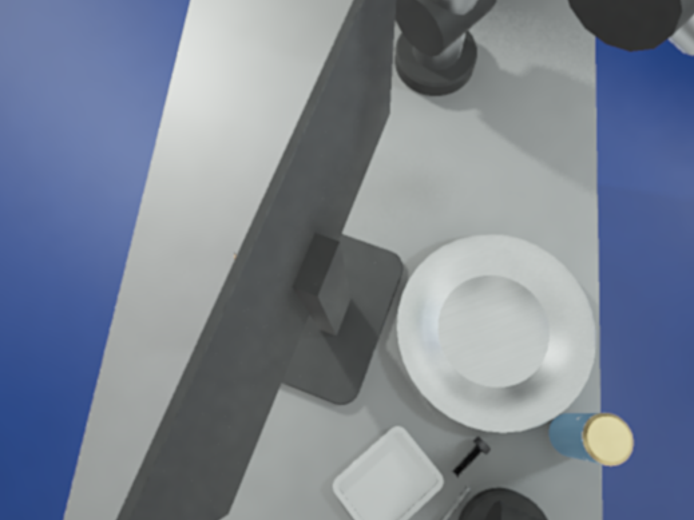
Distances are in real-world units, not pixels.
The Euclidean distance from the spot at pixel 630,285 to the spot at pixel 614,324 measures 5.1 inches.
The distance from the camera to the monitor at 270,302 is 18.6 inches.
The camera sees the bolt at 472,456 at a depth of 28.7 inches.
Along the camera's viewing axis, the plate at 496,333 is 30.6 inches out.
